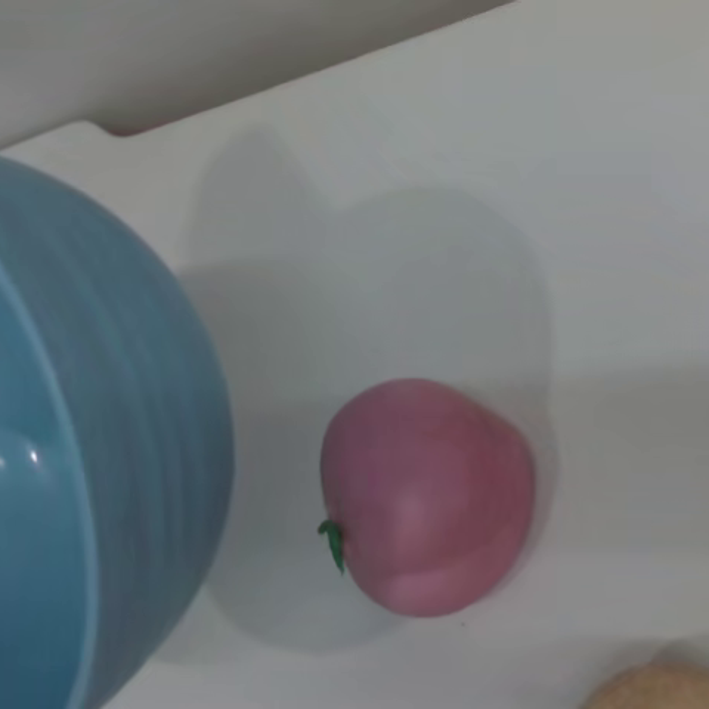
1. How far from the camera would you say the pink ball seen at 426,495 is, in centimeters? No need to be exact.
22 centimeters
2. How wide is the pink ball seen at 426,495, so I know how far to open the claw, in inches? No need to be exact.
2 inches
